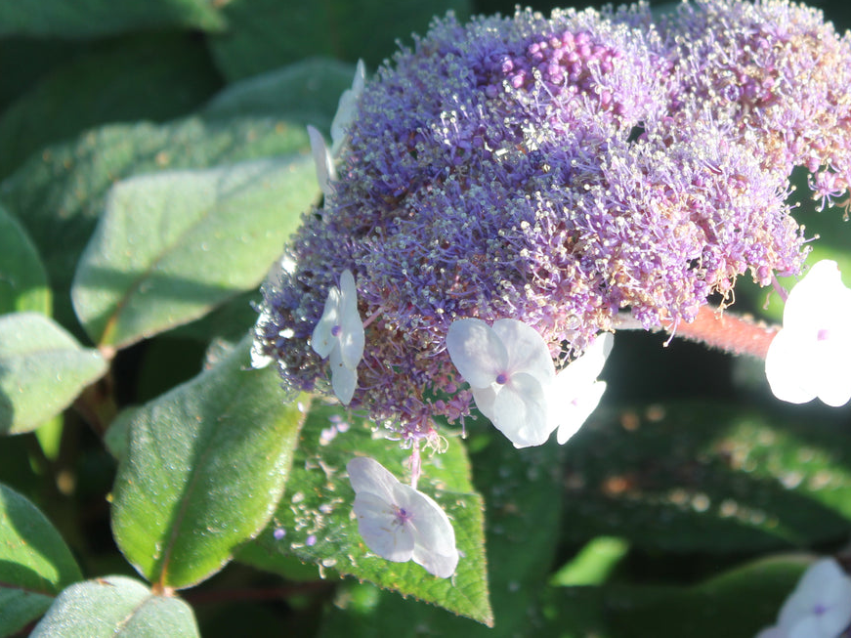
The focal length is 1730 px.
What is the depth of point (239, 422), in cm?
31.1
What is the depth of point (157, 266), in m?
0.347
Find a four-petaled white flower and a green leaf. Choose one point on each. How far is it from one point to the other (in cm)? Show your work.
Four-petaled white flower: pixel (818, 339), depth ≈ 28.4 cm
Green leaf: pixel (717, 482), depth ≈ 41.1 cm
Difference in the image plane ≈ 4.7 cm
Depth difference = 41.1 - 28.4 = 12.7 cm
Total distance = sqrt(difference in the image plane^2 + depth difference^2) = sqrt(4.7^2 + 12.7^2) = 13.5 cm
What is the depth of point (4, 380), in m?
0.320
